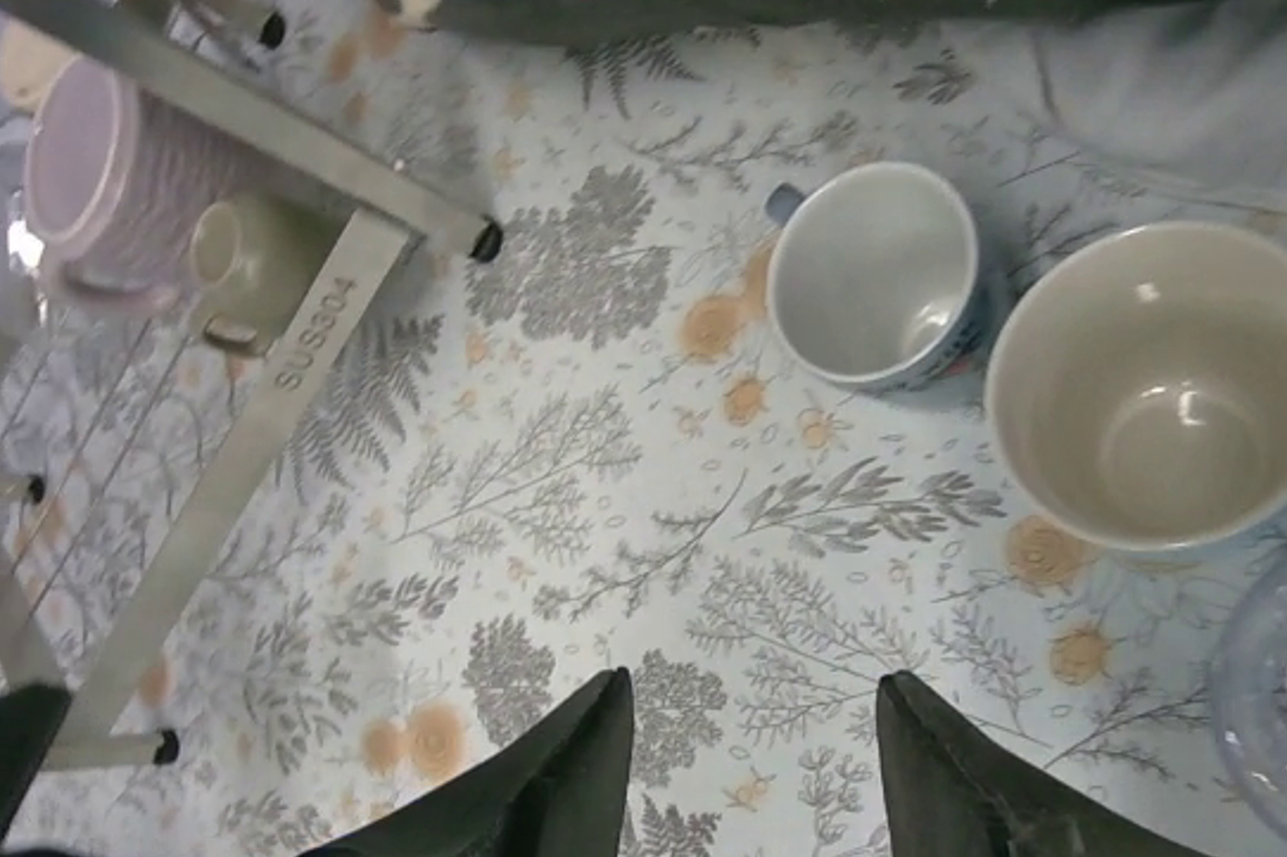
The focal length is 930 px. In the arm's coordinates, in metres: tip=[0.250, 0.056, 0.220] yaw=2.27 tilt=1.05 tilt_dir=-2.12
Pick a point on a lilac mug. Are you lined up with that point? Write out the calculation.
Lilac mug: pixel (124, 172)
Where the gripper would land, going straight down: (1044, 664)
Offset right in the picture ≈ -0.358 m
Offset up in the picture ≈ 0.214 m
Picture right, in the arm's axes = (cos(yaw), sin(yaw)) = (cos(2.27), sin(2.27)) = (-0.644, 0.765)
Picture up, in the arm's axes = (-sin(yaw), cos(yaw)) = (-0.765, -0.644)
Move = offset right * picture right + offset up * picture up = -0.358 * (-0.644, 0.765) + 0.214 * (-0.765, -0.644) = (0.067, -0.412) m
Goal = tip + move = (0.250, 0.056) + (0.067, -0.412) = (0.317, -0.356) m
Length of the move = sqrt(0.067^2 + (-0.412)^2) = 0.417 m
Lined up (within 0.02 m)? 0.417 >= 0.02, so no
